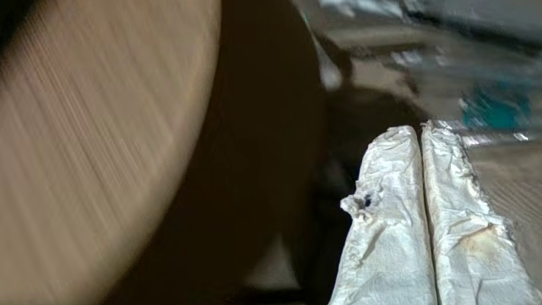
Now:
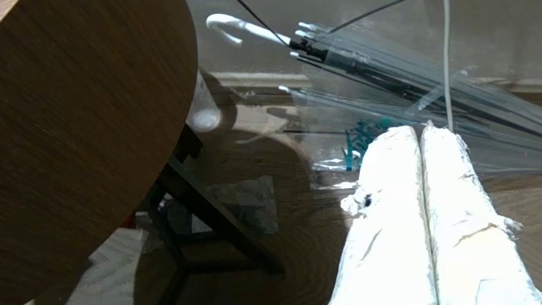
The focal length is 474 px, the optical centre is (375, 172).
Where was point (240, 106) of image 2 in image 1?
[358, 64]
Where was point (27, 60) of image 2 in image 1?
[206, 162]
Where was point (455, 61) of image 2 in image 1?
out of view
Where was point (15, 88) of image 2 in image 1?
[201, 184]
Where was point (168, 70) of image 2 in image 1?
[303, 111]
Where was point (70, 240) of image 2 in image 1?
[248, 264]
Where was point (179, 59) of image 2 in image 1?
[310, 96]
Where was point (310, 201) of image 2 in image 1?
hidden
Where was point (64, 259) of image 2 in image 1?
[246, 277]
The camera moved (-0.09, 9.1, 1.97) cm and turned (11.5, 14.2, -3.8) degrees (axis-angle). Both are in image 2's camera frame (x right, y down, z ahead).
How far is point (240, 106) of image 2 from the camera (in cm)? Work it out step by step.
Match in image 1: (358, 64)
Lens distortion: small
Without the rotation = (358, 64) rotated by (-11.5, -14.2, 3.8) degrees = (243, 154)
Parallax in y = 154 − 106 = 48 px
Pixels from centre = 154 − 172 = -18 px
Depth = (focal length × move down − pixels from centre × move ahead) / parallax = (474 × 9.1 − (-18) × 1.97) / 48 = (4313.4 − (-35.46)) / 48 = 4348.86 / 48 = 90.6 cm
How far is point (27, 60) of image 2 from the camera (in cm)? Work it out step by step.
Match in image 1: (206, 162)
Lens distortion: small
Without the rotation = (206, 162) rotated by (-11.5, -14.2, 3.8) degrees = (51, 246)
Parallax in y = 246 − 60 = 186 px
Pixels from centre = 246 − 172 = 74 px
Depth = (focal length × move down − pixels from centre × move ahead) / parallax = (474 × 9.1 − 74 × 1.97) / 186 = (4313.4 − 145.78) / 186 = 4167.62 / 186 = 22.4 cm
